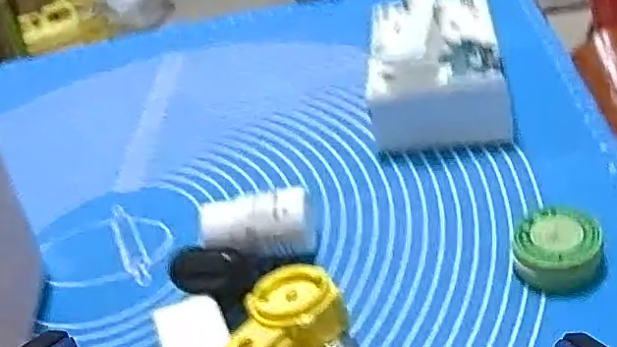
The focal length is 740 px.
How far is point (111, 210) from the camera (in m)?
0.49
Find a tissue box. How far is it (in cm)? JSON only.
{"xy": [439, 80], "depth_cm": 44.6}
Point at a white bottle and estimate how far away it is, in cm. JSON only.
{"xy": [252, 212], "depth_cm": 40.2}
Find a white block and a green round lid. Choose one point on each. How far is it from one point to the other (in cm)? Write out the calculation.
White block: pixel (189, 330), depth ≈ 35.4 cm
Green round lid: pixel (557, 247), depth ≈ 35.7 cm
Difference across the image ≈ 18.9 cm
Depth difference = 35.7 − 35.4 = 0.3 cm
Straight-line distance = √(difference across the image² + depth difference²) = √(18.9² + 0.3²) = 18.9 cm
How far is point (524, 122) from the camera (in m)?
0.48
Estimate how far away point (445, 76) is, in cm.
44.6
